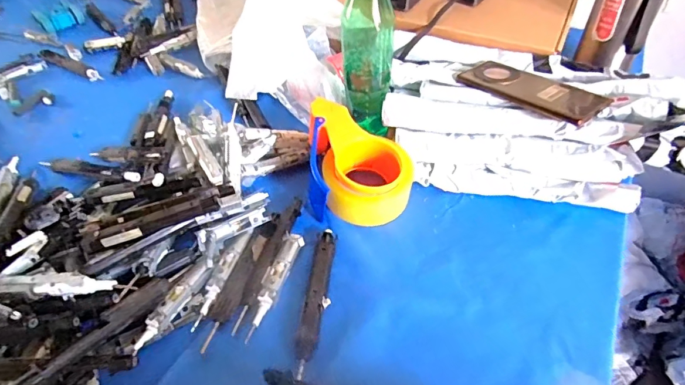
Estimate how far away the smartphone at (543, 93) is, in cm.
54.3
